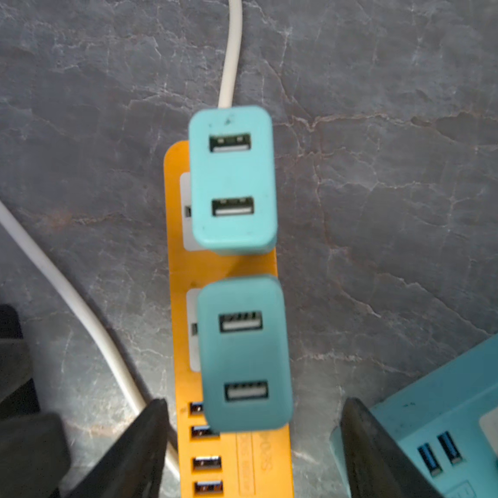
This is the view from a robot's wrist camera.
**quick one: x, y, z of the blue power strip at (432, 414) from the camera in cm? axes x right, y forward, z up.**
7.7, 12.6, -6.7

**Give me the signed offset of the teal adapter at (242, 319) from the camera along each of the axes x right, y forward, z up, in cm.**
-0.3, 8.4, -1.9

